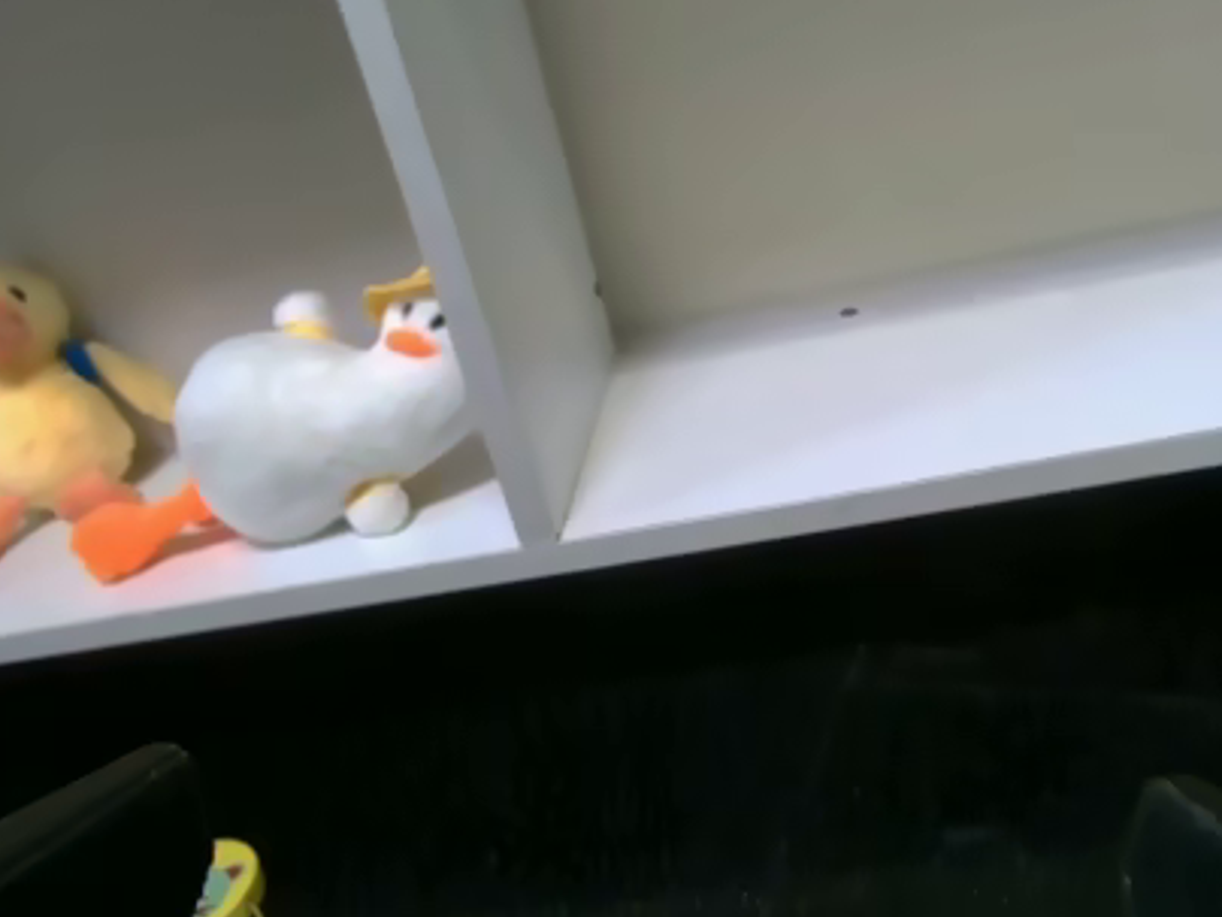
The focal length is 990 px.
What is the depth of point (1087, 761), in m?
0.308
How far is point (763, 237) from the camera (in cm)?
47.3
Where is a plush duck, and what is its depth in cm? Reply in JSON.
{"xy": [34, 416], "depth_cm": 42.0}
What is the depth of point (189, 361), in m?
0.468
